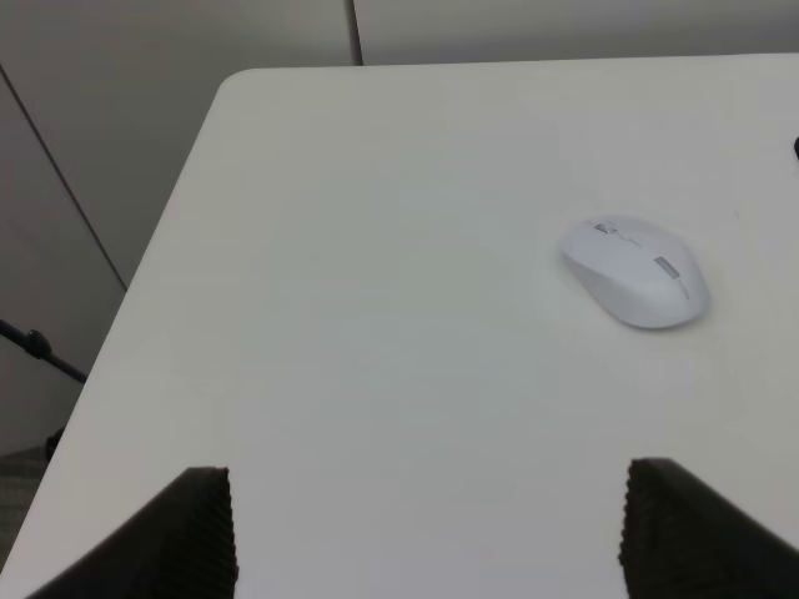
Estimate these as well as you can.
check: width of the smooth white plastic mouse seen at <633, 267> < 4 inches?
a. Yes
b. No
a
